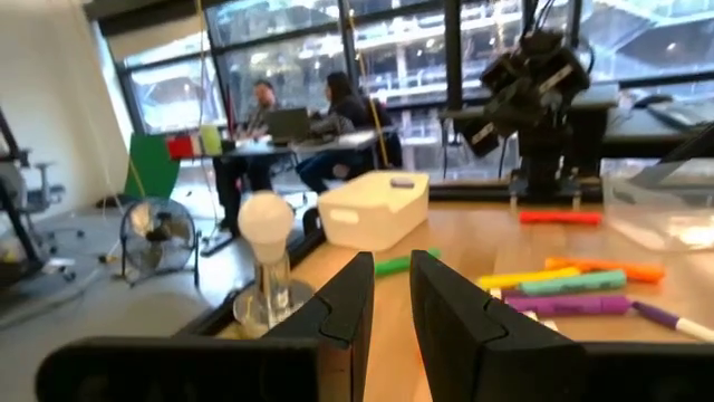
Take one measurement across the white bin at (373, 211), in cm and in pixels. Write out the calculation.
Real span ≈ 19.5 cm
Edge pixels: (318, 211), (426, 211)
Apparent span = 426 − 318 = 108 px
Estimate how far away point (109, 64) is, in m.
4.29
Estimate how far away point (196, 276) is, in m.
2.49
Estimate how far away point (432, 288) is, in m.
0.08
